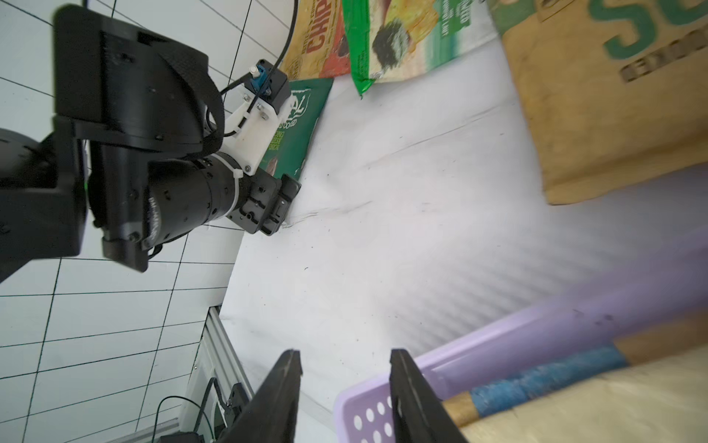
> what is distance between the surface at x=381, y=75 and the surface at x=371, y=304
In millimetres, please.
263 mm
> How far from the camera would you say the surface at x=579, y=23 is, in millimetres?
176 mm
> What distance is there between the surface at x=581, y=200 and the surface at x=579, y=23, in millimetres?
119 mm
